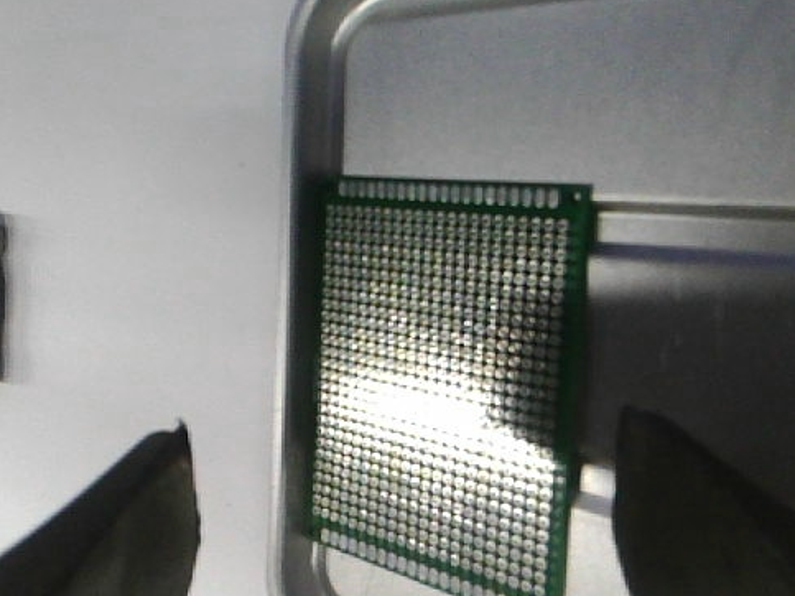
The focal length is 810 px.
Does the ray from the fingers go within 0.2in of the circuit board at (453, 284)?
no
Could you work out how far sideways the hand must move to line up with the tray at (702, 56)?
right by 4.6cm
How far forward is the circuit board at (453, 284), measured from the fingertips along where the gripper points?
4.6cm
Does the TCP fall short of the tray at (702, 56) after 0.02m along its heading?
yes
